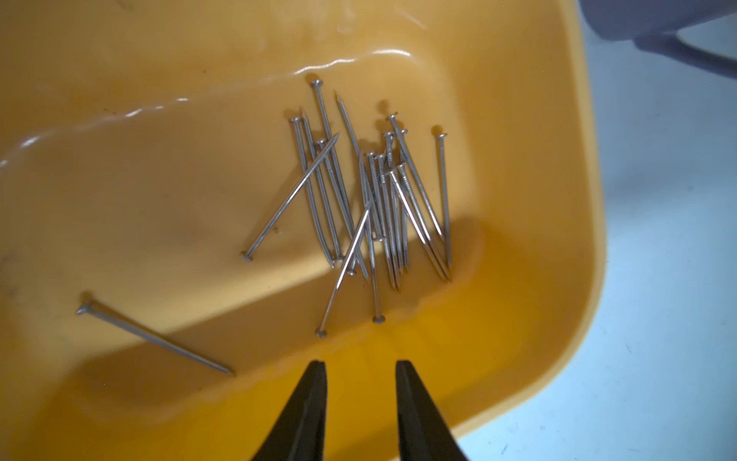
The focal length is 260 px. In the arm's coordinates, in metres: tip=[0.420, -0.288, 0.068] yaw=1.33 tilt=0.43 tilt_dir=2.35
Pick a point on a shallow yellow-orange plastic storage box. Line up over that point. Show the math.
Shallow yellow-orange plastic storage box: at (149, 93)
Spot straight below the gripper: (343, 311)
Error right in the picture ≈ -0.083 m
Error up in the picture ≈ 0.102 m
Picture right, in the arm's axes = (cos(yaw), sin(yaw)) = (cos(1.33), sin(1.33)) = (0.238, 0.971)
Picture up, in the arm's axes = (-sin(yaw), cos(yaw)) = (-0.971, 0.238)
Move = error right × picture right + error up × picture up = -0.083 × (0.238, 0.971) + 0.102 × (-0.971, 0.238) = (-0.119, -0.056) m
Target = tip + move = (0.420, -0.288) + (-0.119, -0.056) = (0.301, -0.344) m
Distance to move = √((-0.119)² + (-0.056)²) = 0.132 m
Lined up before the move (within 0.02 m)? 0.132 ≥ 0.02, so no
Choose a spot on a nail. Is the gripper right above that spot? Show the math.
Nail: at (334, 140)
Spot straight below the gripper: (343, 311)
Error right in the picture ≈ -0.004 m
Error up in the picture ≈ 0.088 m
Picture right, in the arm's axes = (cos(yaw), sin(yaw)) = (cos(1.33), sin(1.33)) = (0.238, 0.971)
Picture up, in the arm's axes = (-sin(yaw), cos(yaw)) = (-0.971, 0.238)
Move = error right × picture right + error up × picture up = -0.004 × (0.238, 0.971) + 0.088 × (-0.971, 0.238) = (-0.086, 0.017) m
Target = tip + move = (0.420, -0.288) + (-0.086, 0.017) = (0.334, -0.271) m
Distance to move = √((-0.086)² + 0.017²) = 0.088 m
Lined up (within 0.02 m)? 0.088 ≥ 0.02, so no
